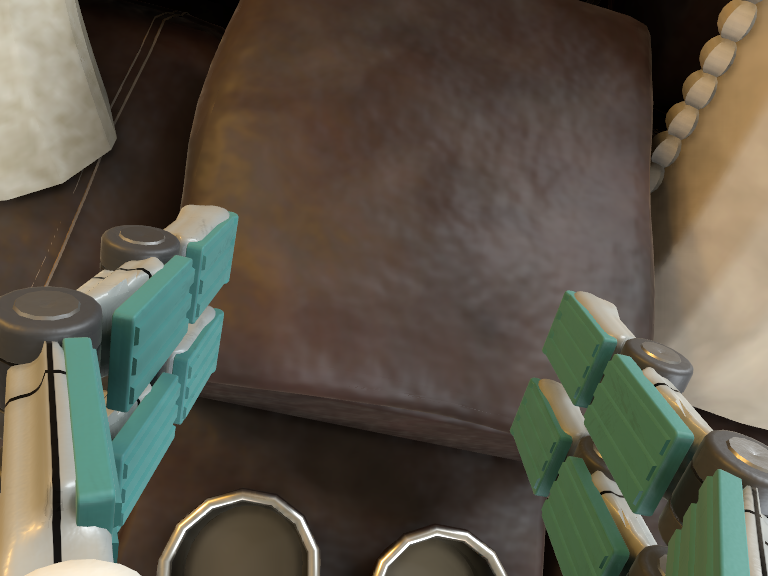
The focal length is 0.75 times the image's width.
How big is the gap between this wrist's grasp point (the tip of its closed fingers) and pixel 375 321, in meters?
0.139

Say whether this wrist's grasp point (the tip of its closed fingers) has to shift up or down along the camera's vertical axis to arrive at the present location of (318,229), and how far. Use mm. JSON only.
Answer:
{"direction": "up", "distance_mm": 47}

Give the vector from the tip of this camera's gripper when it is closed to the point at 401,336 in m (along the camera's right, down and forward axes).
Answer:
(0.009, 0.007, 0.141)

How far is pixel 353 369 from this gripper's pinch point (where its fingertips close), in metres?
0.138

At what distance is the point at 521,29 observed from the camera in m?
0.374

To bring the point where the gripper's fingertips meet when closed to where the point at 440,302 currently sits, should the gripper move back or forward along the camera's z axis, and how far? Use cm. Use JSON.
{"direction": "forward", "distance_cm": 14.6}

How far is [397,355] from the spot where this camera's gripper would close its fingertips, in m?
0.141

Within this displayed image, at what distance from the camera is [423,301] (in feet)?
0.958

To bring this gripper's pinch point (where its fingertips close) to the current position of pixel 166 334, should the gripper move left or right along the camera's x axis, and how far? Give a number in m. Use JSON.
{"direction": "left", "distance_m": 0.041}

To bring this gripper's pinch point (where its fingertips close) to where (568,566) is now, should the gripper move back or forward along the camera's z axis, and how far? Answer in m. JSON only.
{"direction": "back", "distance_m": 0.025}

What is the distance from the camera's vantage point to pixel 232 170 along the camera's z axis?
12.01 inches

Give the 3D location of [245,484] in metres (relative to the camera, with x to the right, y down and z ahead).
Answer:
(-0.094, 0.133, 0.391)

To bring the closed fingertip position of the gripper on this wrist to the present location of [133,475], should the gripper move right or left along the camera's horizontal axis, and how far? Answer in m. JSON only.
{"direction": "left", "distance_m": 0.047}

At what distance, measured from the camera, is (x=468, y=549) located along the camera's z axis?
0.375 meters

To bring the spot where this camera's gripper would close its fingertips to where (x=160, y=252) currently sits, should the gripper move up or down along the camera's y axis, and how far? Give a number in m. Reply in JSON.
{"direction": "up", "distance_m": 0.024}

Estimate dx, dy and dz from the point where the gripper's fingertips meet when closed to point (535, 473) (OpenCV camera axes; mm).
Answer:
(39, 31, 0)

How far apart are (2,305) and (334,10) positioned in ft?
1.036

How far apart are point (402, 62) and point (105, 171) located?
247 millimetres

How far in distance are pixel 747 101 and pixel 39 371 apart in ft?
1.283

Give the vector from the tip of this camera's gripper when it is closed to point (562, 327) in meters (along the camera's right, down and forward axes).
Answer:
(0.046, -0.007, 0.003)
